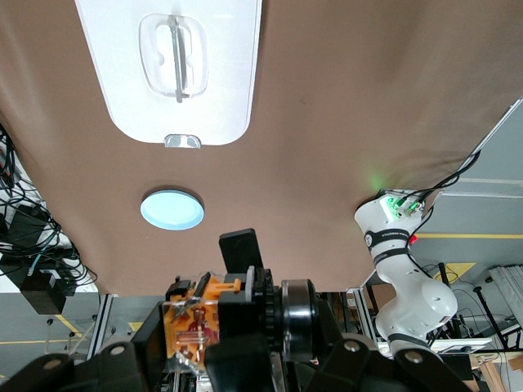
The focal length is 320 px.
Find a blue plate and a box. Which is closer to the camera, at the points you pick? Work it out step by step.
Blue plate: pixel (172, 208), depth ≈ 95.9 cm
Box: pixel (172, 64), depth ≈ 47.4 cm
Depths: 47.4 < 95.9
Closer to the camera: box
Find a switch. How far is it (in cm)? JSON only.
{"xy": [197, 318], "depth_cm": 13.1}
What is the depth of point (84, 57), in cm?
60.3
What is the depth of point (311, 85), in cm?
68.4
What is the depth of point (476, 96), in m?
0.737
